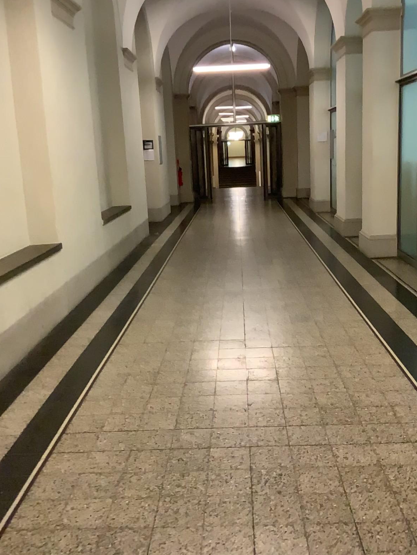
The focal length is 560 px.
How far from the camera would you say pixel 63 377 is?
391 centimetres

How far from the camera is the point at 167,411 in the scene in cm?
331

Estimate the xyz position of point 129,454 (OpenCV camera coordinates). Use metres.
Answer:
(-0.39, 0.88, 2.87)

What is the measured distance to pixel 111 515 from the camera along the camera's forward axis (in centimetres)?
241

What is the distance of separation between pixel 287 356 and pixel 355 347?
0.52 m

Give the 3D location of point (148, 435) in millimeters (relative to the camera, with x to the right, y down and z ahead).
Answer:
(-317, 839, 3049)

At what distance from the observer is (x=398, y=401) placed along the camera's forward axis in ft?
10.7

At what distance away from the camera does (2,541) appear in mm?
2314

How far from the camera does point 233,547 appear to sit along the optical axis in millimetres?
2181

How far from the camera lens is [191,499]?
2.48 m

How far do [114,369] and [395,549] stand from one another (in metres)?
2.31

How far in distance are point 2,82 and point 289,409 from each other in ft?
11.0

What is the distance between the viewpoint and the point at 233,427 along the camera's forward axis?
3086mm

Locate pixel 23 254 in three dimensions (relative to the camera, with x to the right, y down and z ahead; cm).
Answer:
(-151, -18, 464)

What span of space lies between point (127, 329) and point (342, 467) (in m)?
2.56

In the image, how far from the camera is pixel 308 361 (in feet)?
12.9
